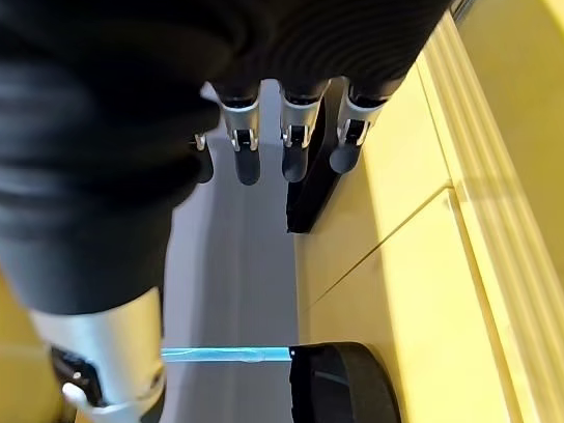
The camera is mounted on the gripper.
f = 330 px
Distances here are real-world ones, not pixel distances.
1. I'm wondering how far the spot at pixel (258, 41) is from the spot at pixel (312, 108). Round it.
They're about 0.08 meters apart.
2. Determine whether the spot at pixel (510, 366) is positioned at a distance of less than 0.067 meters from the camera. (yes/no)
no
3. What's the length of the vector from the spot at pixel (199, 383) to the spot at pixel (298, 255)? Round it.
They're about 0.39 meters apart.
4. Who is nearer to the camera, the spot at pixel (312, 108) or the spot at pixel (199, 383)?
That would be the spot at pixel (312, 108).
